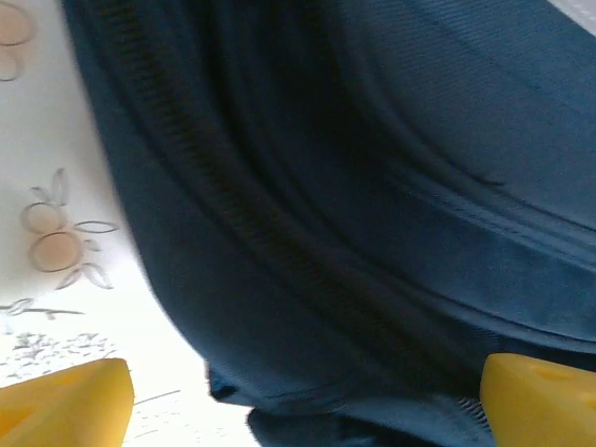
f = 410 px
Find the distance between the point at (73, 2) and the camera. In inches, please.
3.9 inches

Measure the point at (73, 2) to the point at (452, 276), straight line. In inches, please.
5.2 inches

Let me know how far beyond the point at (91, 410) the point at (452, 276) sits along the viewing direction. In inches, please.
2.3 inches

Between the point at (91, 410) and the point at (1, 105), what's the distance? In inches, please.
3.2 inches

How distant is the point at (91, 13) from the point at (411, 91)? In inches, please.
3.4 inches

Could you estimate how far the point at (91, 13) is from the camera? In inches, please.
3.8 inches

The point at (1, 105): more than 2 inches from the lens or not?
Yes

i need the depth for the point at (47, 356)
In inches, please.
4.7 inches

